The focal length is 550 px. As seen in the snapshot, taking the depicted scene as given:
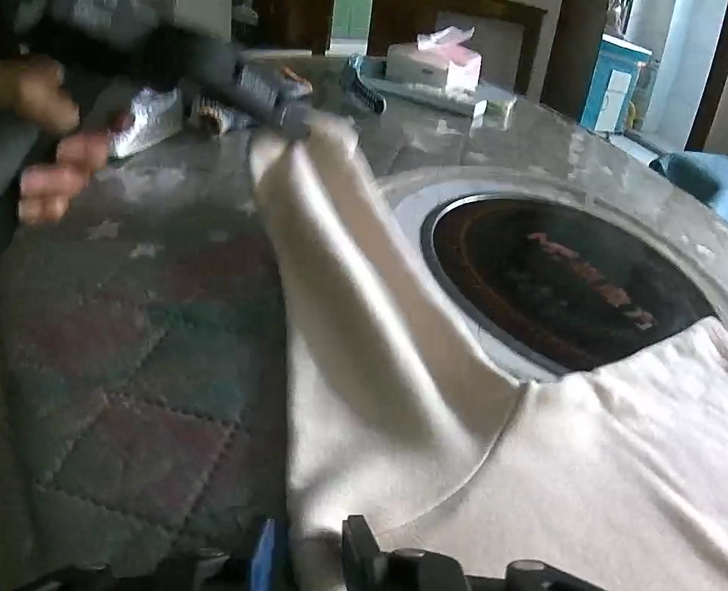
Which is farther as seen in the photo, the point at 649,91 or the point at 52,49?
the point at 649,91

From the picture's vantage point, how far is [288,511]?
0.574 feet

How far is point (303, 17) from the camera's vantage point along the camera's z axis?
3.621 m

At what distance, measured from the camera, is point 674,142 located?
3.683 meters

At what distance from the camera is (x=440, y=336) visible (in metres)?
0.249

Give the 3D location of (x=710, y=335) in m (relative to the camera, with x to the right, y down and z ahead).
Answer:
(0.233, 0.015, 0.312)

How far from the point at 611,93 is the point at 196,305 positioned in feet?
11.651

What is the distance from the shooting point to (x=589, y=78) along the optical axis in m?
2.477

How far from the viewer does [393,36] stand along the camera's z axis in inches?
109.68

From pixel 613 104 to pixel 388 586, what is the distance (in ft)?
12.401

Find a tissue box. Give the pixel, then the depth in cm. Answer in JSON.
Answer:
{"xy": [433, 66], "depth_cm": 63.7}

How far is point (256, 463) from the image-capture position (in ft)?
0.627

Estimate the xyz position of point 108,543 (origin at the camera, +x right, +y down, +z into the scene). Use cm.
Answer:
(-8.6, 8.1, 15.4)

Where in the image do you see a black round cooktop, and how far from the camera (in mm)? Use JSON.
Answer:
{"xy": [554, 278], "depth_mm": 346}

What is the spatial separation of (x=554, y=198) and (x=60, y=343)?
401 millimetres

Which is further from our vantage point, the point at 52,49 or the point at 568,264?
the point at 568,264

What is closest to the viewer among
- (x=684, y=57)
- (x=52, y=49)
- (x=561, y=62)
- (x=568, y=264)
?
(x=52, y=49)

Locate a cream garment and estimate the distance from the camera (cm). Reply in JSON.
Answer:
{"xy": [635, 476], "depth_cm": 20.9}

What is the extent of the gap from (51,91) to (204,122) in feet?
0.856

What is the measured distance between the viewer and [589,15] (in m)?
2.218
